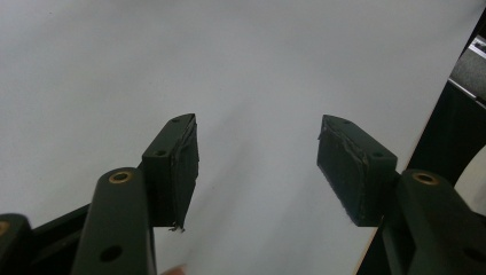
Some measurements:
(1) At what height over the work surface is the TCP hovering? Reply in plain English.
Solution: To bring its tips level with the work surface, the hand must descend 6.2 centimeters.
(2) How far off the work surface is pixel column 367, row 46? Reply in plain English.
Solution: Pixel column 367, row 46 is 0.0 centimeters above the work surface.
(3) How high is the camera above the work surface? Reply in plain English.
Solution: The lens's height over the work surface is 15.8 centimeters.
